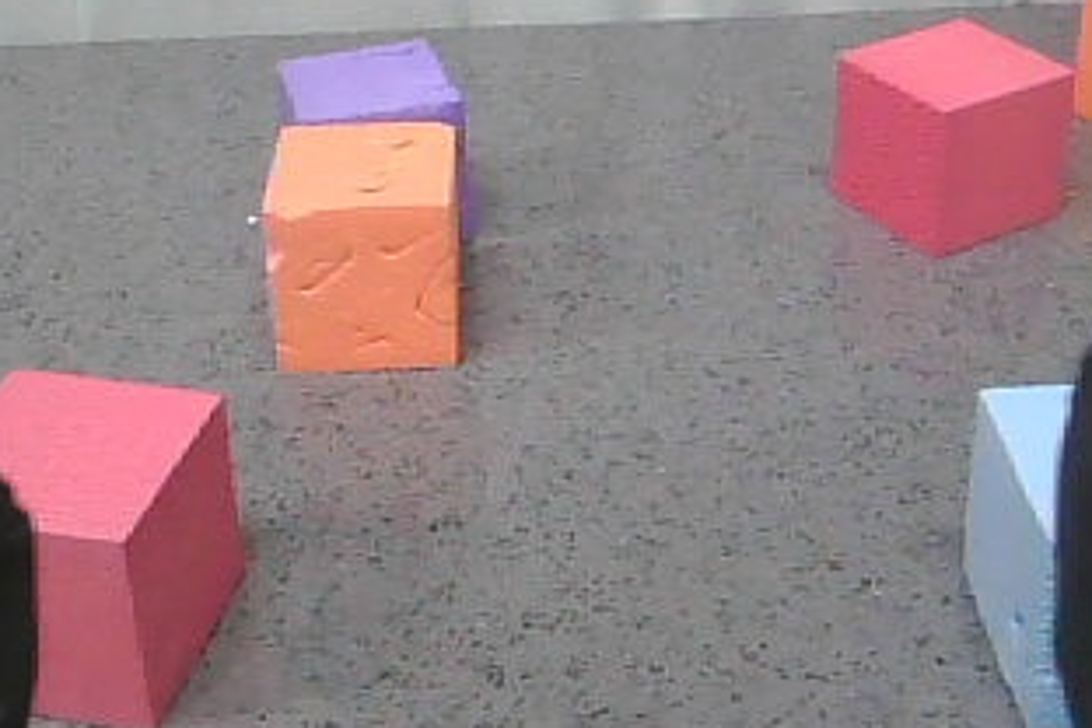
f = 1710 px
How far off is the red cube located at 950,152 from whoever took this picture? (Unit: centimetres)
The distance between the lens and the red cube located at 950,152 is 60 cm.
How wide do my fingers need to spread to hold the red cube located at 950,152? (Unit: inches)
The breadth of the red cube located at 950,152 is about 3 in.
